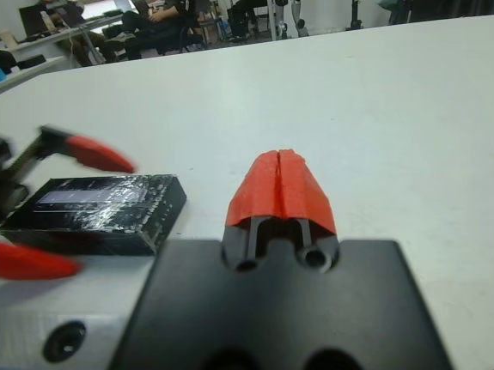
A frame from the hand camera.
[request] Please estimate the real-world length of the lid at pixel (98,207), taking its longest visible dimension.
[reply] 11.1 centimeters
